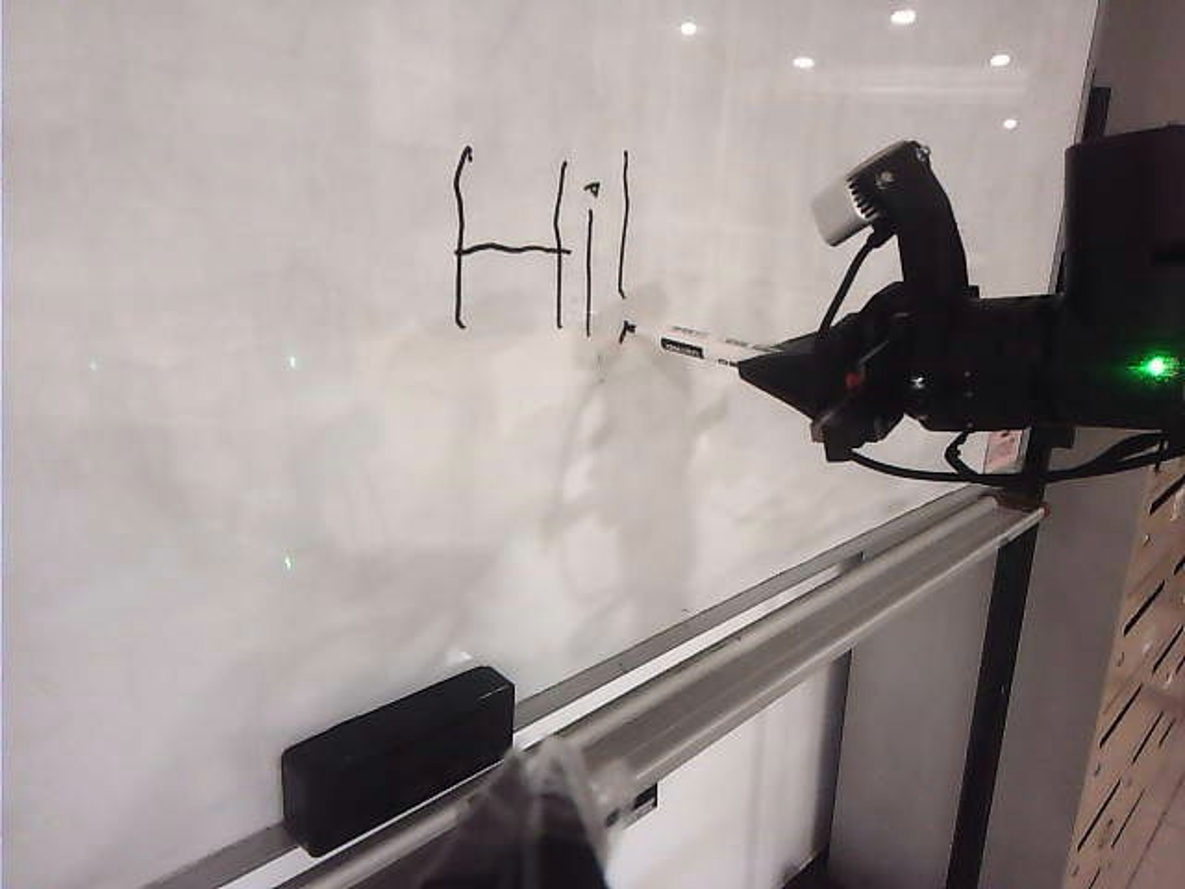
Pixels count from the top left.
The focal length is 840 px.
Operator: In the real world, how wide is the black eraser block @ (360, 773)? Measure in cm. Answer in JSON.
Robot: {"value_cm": 5.4}
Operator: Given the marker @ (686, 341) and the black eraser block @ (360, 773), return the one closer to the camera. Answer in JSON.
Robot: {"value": "black eraser block"}
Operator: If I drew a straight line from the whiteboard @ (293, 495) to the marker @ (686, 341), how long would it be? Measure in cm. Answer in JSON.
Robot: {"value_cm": 23.1}
